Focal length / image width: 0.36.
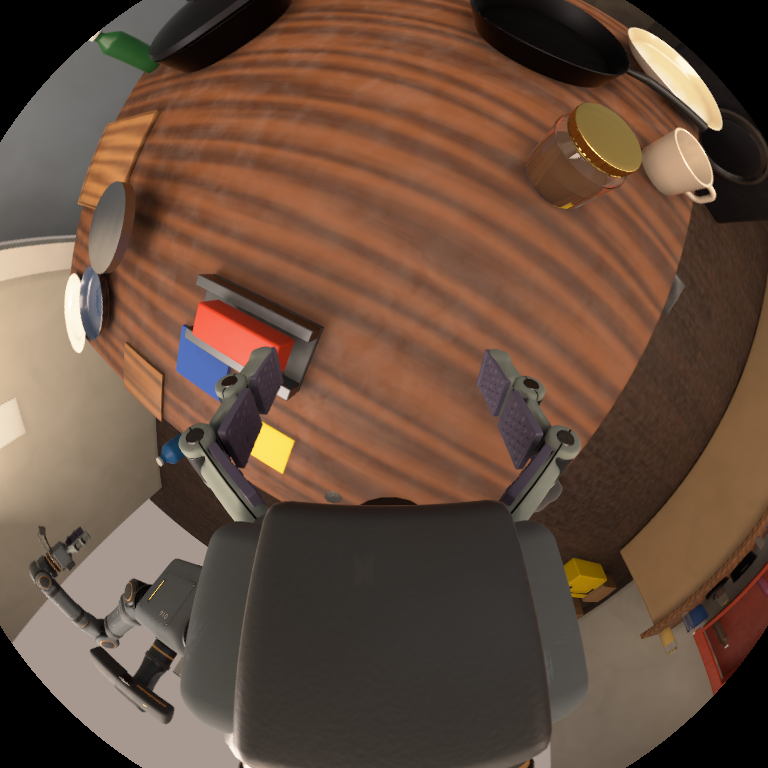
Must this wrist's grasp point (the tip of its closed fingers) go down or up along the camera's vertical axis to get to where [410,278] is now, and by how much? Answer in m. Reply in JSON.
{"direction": "up", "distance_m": 0.112}

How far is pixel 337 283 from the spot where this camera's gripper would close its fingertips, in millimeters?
215

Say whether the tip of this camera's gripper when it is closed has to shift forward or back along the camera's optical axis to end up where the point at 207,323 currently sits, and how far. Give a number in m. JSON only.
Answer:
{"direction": "forward", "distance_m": 0.132}

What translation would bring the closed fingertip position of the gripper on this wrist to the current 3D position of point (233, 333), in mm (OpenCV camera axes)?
(-166, -46, 130)

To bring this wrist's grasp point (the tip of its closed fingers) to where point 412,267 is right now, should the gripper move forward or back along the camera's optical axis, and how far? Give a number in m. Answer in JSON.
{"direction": "forward", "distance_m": 0.157}

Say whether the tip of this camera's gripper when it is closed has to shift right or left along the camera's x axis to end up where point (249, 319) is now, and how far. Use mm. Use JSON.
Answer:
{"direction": "left", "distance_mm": 157}

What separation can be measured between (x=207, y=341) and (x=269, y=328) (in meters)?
0.082

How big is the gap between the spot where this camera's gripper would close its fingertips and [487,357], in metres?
0.055

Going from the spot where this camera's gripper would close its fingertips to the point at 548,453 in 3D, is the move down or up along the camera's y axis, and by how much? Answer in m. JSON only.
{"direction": "down", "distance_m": 0.034}

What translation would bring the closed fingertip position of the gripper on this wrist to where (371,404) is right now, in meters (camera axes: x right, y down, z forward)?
(-0.015, 0.037, 0.220)

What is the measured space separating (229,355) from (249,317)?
0.052 metres

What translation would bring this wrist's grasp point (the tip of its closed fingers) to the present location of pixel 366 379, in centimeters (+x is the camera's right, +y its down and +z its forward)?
(-2.1, 0.5, 21.0)

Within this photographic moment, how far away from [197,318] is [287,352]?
0.126m

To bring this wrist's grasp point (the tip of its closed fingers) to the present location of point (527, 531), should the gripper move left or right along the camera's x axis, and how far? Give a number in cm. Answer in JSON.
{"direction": "right", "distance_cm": 3.1}

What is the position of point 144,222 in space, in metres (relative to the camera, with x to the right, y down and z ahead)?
(-0.462, -0.311, 0.315)

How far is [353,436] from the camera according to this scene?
0.380 meters

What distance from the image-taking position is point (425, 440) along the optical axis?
365 millimetres

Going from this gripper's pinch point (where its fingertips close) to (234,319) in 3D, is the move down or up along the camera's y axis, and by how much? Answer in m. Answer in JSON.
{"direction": "up", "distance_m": 0.062}

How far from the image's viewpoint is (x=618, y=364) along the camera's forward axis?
285 millimetres

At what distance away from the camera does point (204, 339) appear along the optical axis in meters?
0.279
